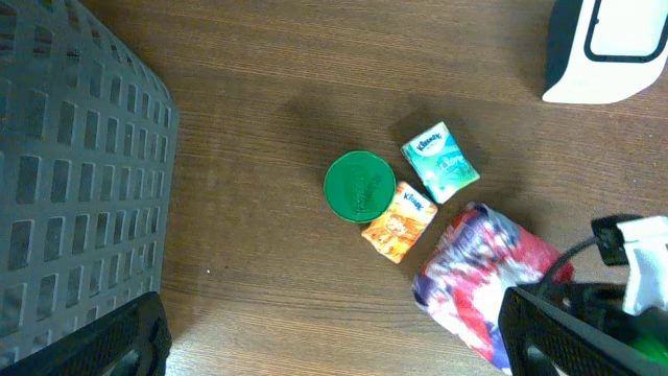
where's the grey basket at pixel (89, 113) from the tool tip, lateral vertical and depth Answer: Left by 7 inches, up by 1 inch and forward by 7 inches.
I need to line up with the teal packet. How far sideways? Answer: Right by 4 inches.
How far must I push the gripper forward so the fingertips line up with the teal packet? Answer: About 11 inches.
